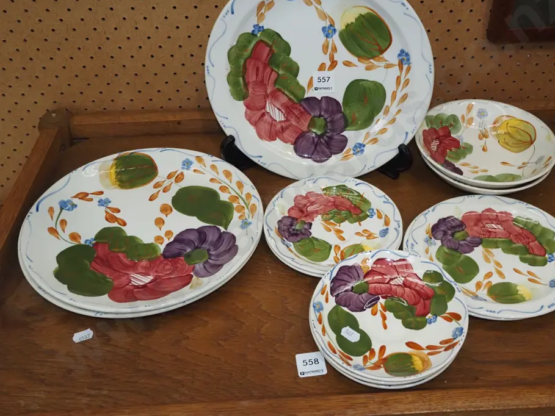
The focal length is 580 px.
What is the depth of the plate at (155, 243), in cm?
64.8
